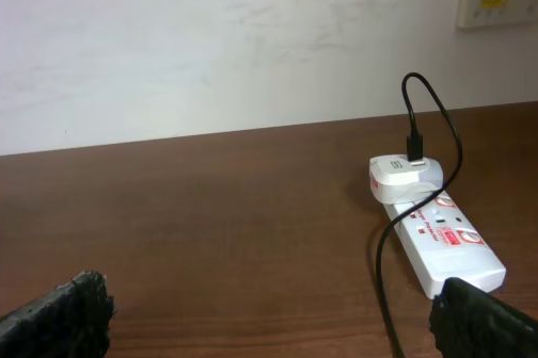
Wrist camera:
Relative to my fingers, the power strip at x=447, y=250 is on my right.
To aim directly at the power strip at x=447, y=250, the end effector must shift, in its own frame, down.
